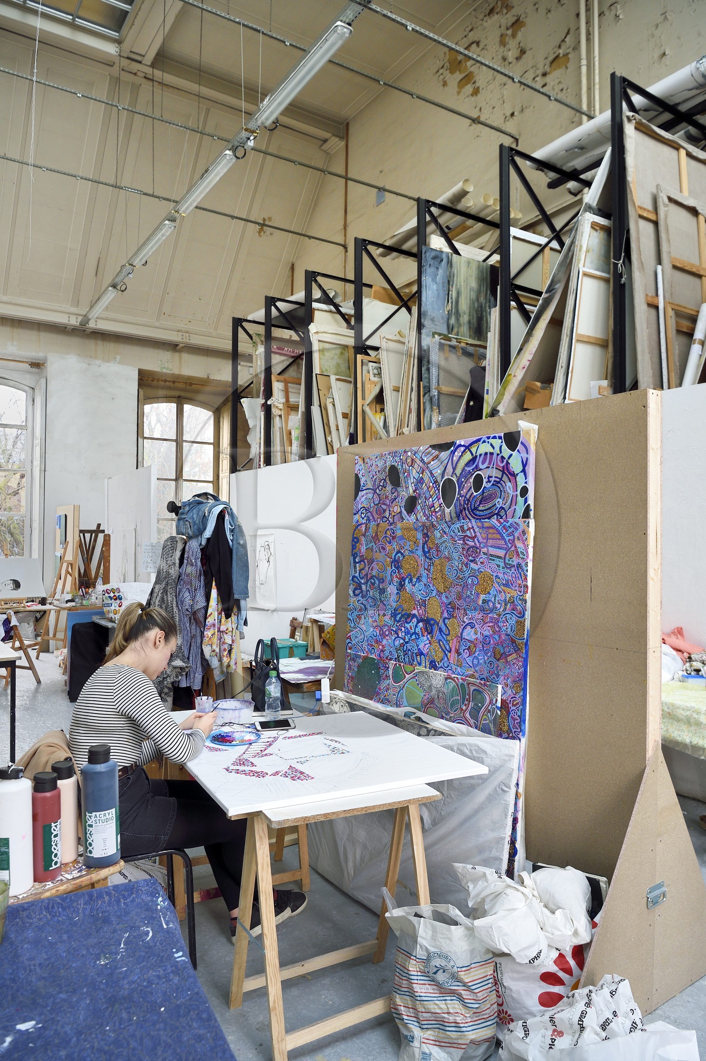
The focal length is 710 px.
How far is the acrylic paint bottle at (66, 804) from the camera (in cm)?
169.0
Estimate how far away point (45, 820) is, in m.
1.560
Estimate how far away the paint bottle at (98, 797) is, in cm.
167.0
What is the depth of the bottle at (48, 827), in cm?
159.0
